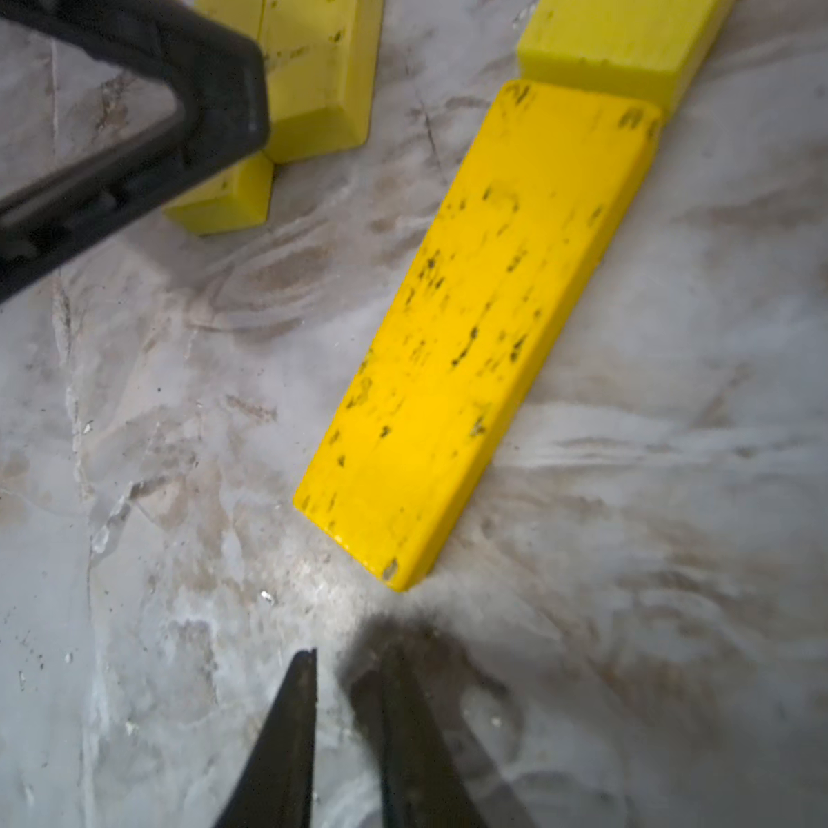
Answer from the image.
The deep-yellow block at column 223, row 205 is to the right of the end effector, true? no
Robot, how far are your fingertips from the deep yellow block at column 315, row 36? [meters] about 0.138 m
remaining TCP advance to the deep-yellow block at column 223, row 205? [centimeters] about 7.2 cm
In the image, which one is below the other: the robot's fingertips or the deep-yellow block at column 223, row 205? the robot's fingertips
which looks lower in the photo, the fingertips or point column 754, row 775 point column 754, row 775
